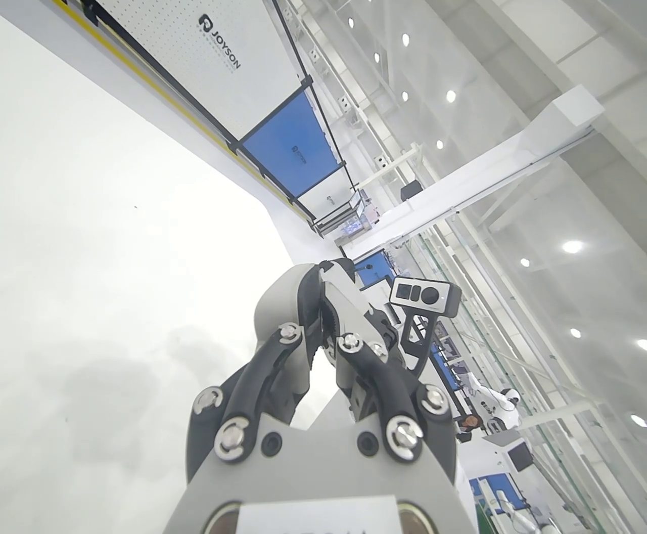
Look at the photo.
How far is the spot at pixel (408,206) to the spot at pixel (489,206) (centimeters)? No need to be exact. 167 cm
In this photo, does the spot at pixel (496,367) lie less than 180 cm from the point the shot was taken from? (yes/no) no
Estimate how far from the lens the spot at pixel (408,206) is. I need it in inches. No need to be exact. 118 in
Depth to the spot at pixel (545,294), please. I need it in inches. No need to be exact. 134 in
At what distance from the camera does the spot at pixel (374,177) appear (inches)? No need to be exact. 166 in
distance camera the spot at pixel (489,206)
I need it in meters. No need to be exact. 3.59 m
